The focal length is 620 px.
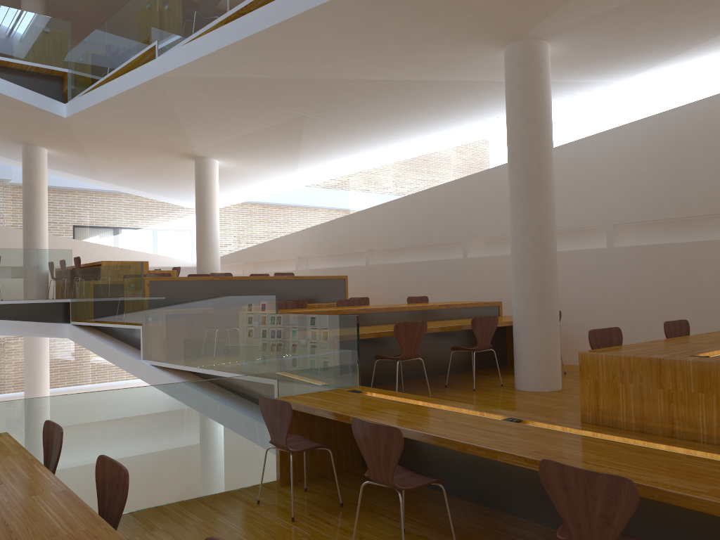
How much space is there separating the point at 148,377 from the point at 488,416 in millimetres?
5109

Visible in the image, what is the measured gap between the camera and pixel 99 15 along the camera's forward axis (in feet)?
41.9

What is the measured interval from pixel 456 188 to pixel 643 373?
6115 millimetres

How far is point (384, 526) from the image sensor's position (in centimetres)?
355

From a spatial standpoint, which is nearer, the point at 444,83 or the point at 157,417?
the point at 157,417

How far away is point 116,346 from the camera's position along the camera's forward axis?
27.4 ft

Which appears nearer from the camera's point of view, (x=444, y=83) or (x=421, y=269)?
(x=444, y=83)

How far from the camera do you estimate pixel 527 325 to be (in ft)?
18.9

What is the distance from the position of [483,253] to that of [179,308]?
427 cm

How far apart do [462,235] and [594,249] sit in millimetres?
2073

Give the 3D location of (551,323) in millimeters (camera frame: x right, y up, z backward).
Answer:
(1761, -494, -5731)

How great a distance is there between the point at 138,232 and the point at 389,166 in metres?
7.54

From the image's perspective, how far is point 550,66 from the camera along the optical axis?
6.54 m

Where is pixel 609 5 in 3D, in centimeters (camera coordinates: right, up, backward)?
(204, 216, -510)

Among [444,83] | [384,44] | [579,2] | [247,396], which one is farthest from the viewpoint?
[444,83]

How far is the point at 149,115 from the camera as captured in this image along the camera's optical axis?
356 inches

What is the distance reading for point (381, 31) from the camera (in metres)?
5.68

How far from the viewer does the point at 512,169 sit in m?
5.88

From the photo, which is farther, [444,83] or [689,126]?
[444,83]

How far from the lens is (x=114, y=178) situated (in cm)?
1385

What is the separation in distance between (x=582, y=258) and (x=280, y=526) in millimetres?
5190

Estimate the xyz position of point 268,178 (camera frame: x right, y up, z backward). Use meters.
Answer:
(-1.84, 1.86, -12.62)

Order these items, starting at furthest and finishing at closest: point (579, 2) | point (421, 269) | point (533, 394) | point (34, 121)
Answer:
1. point (34, 121)
2. point (421, 269)
3. point (533, 394)
4. point (579, 2)
